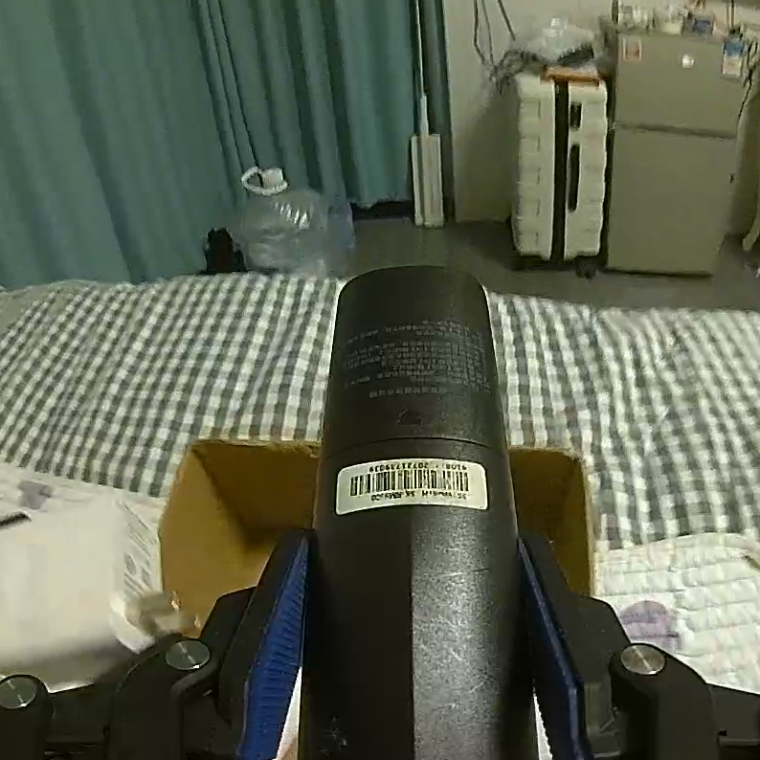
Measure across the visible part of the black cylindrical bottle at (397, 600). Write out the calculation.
Physical size ≈ 3.8 cm
Opposite edges: (307, 600), (521, 600)
Apparent size = 521 - 307 = 214 px
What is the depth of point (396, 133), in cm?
210.5
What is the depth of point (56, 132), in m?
1.24
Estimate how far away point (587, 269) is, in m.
1.85
